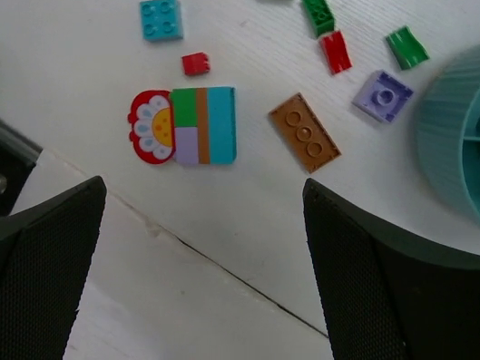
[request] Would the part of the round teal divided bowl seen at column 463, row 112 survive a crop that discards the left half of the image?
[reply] Yes
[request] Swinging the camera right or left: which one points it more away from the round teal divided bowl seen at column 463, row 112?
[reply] Left
